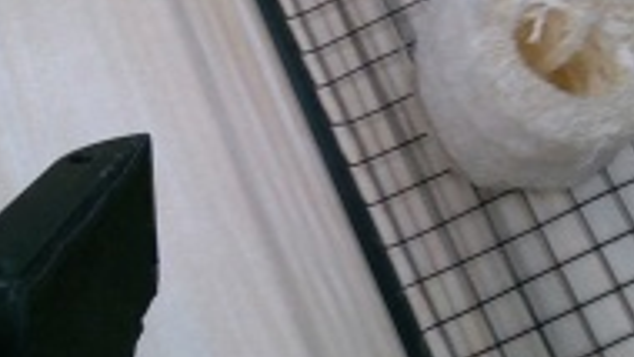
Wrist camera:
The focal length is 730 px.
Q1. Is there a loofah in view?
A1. Yes, there is a loofah at the upper right.

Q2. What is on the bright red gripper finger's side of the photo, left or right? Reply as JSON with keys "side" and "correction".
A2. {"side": "left", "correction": "The gripper finger is black, not bright red."}

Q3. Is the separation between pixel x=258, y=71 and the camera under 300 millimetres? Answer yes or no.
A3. yes

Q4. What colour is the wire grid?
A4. Black or very dark

